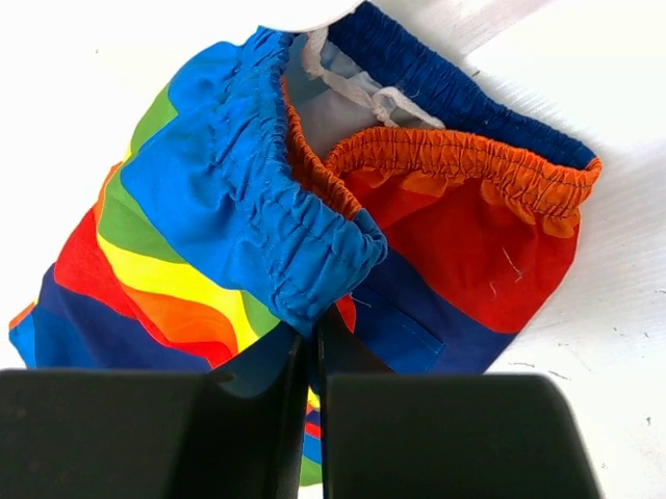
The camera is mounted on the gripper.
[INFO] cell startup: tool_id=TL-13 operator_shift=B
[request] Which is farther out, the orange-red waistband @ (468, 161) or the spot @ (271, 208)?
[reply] The orange-red waistband
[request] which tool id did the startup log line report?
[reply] TL-13
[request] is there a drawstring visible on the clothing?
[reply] yes, a whitish one
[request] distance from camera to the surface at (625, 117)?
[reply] 18.4 centimetres
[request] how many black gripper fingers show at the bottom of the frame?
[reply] two
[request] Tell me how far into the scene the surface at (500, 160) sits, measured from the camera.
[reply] 19.5 centimetres
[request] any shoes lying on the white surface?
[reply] no, none
